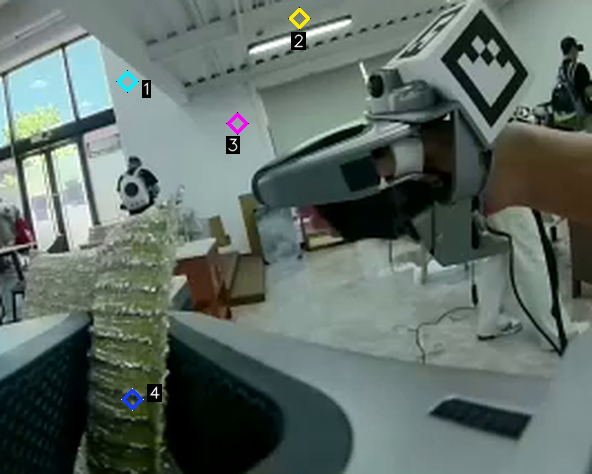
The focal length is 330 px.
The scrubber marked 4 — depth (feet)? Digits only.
0.3
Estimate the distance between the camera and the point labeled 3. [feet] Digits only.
16.2
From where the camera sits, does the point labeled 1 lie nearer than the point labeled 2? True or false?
False
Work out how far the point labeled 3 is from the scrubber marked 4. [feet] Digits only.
17.1
